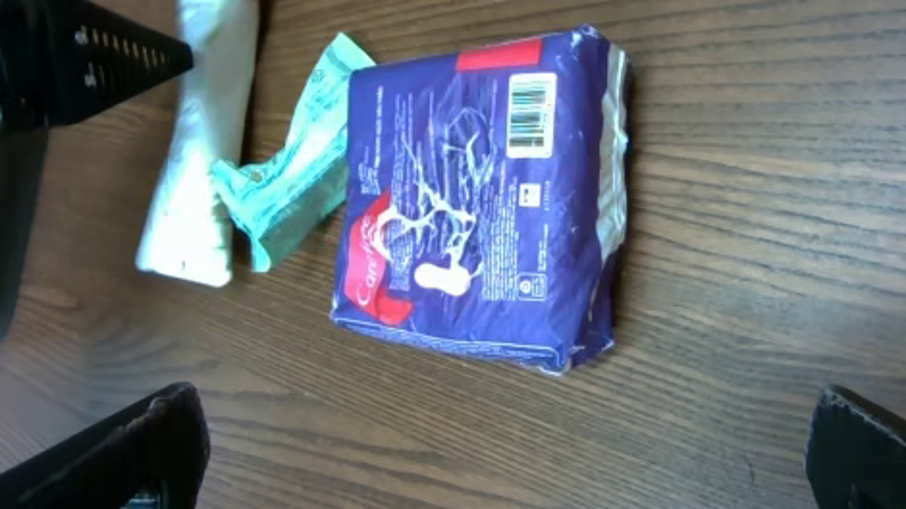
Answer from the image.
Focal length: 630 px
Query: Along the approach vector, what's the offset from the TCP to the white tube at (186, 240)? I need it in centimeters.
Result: 25.3 cm
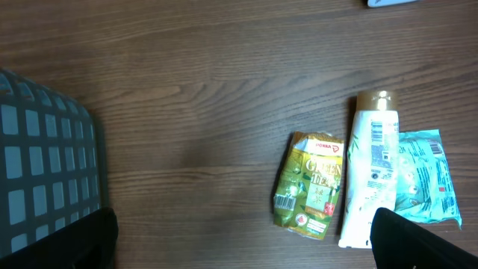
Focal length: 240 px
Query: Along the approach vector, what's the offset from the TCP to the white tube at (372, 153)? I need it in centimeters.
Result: 19.7 cm
